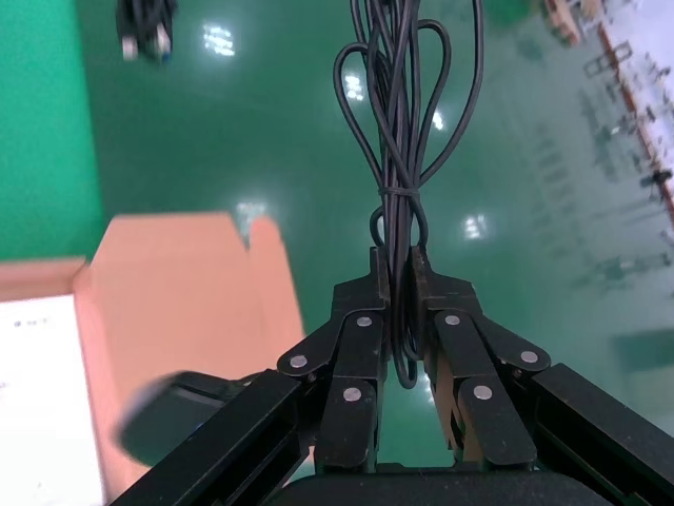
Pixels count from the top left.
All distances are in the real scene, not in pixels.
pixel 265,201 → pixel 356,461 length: 64.7 centimetres
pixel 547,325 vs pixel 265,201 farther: pixel 547,325
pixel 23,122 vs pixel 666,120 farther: pixel 666,120
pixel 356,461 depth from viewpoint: 7.4 centimetres
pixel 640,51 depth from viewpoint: 385.5 centimetres
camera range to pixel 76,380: 46.0 centimetres
